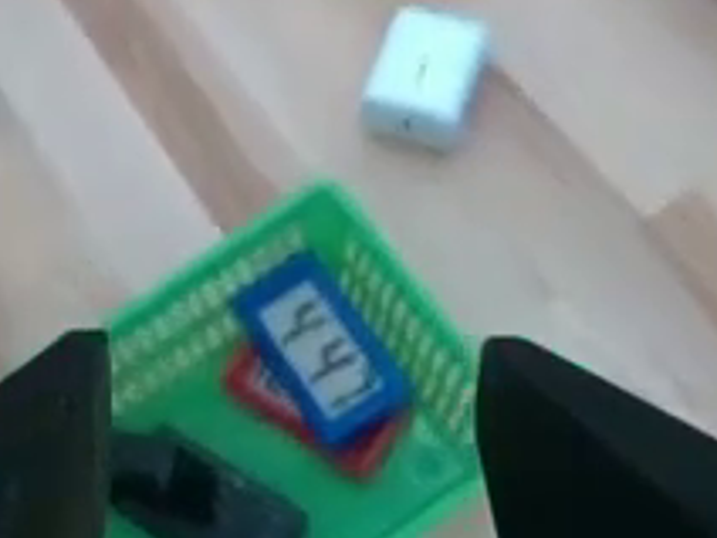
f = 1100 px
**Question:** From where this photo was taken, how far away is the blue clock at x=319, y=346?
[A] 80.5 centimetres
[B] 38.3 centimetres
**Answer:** [B] 38.3 centimetres

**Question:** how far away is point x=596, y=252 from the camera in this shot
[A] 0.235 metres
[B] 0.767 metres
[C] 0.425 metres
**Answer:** [C] 0.425 metres

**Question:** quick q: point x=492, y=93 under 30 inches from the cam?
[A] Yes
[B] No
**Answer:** [A] Yes

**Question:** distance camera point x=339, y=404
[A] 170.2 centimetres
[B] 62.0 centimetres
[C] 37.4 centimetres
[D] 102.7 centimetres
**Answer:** [C] 37.4 centimetres

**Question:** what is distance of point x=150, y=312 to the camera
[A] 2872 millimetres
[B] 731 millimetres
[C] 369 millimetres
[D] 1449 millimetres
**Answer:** [C] 369 millimetres

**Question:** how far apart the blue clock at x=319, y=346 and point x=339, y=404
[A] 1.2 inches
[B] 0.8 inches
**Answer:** [B] 0.8 inches

